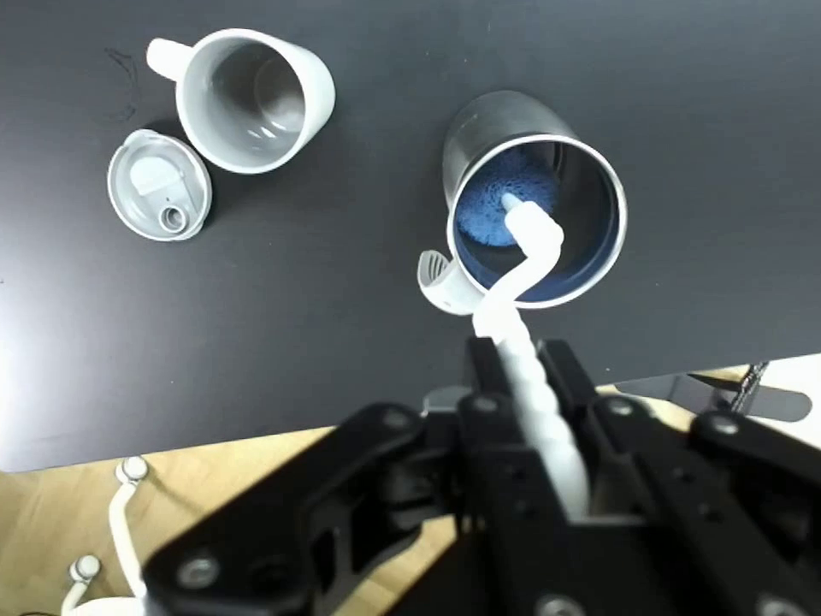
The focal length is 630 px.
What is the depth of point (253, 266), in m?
0.57
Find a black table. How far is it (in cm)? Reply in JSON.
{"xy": [333, 308], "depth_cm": 58.0}
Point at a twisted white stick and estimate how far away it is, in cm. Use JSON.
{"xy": [527, 376], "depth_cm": 14.9}
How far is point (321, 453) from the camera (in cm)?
10.9
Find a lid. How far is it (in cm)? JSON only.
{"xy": [156, 193], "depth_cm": 53.3}
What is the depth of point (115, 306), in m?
0.59
